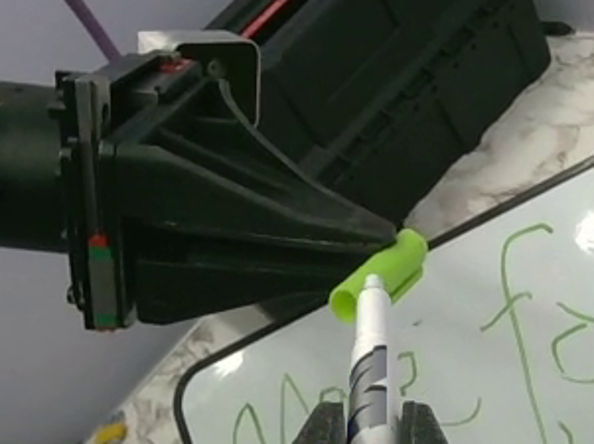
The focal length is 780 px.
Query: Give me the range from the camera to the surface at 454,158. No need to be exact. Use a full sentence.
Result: The surface at 454,158 is at a depth of 76 cm.
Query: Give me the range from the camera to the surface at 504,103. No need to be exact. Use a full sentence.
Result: The surface at 504,103 is at a depth of 77 cm.
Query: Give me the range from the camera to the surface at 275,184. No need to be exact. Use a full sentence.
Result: The surface at 275,184 is at a depth of 25 cm.
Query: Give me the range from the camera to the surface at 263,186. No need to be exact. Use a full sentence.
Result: The surface at 263,186 is at a depth of 25 cm.
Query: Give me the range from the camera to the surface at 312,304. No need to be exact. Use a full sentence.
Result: The surface at 312,304 is at a depth of 45 cm.
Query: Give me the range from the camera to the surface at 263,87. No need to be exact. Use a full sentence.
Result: The surface at 263,87 is at a depth of 63 cm.
